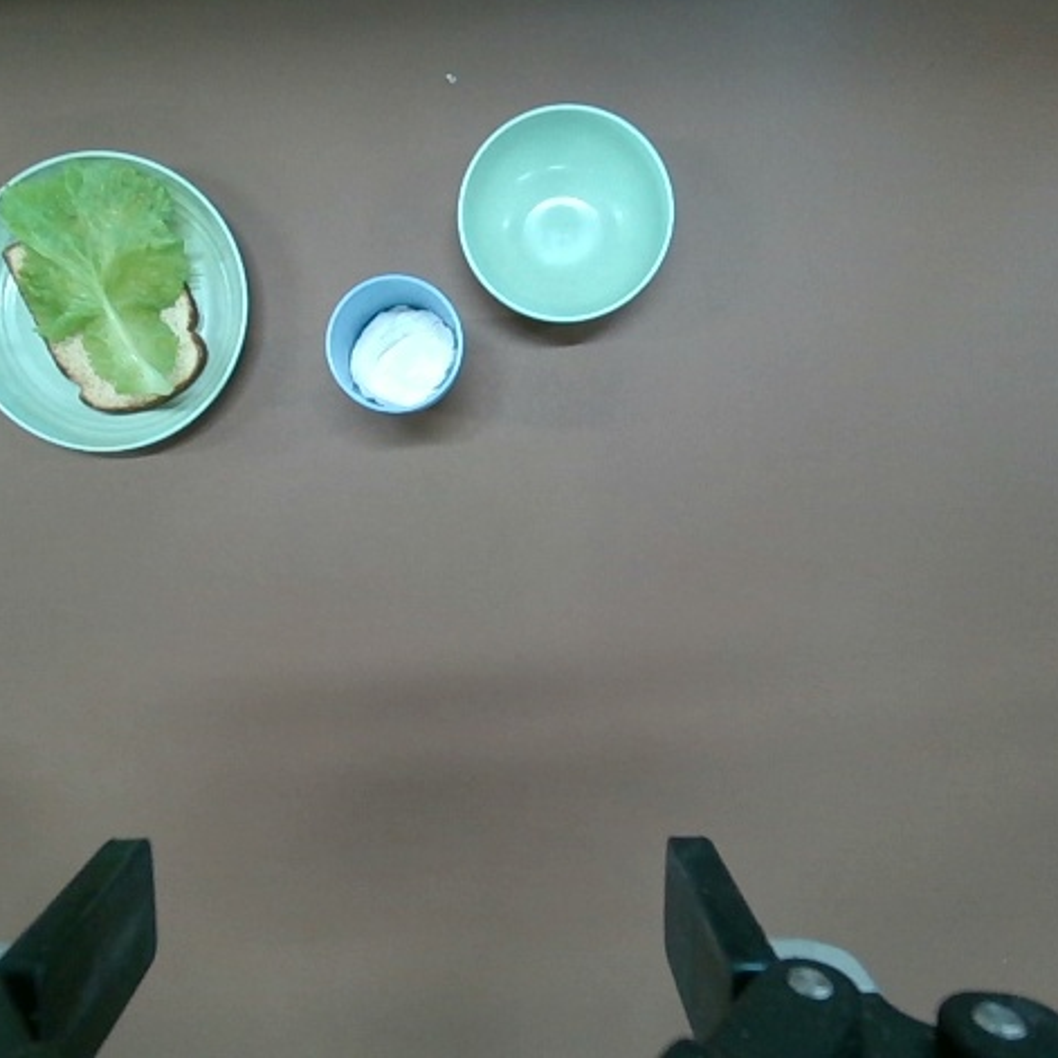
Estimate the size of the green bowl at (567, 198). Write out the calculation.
Actual span ≈ 13.4 cm
Opposite edges: (566, 104), (566, 322)
Apparent span = 322 − 104 = 218 px
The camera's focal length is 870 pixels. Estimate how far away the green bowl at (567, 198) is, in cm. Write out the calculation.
Distance = focal length × actual span / apparent span = 870 × 13.4 / 218 = 53.5 cm
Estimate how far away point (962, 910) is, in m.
0.616
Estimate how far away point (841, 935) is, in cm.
61.9
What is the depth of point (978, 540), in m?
0.600
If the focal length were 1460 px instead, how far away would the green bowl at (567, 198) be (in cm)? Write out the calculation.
Distance = focal length × actual span / apparent span = 1460 × 13.4 / 218 = 89.7 cm
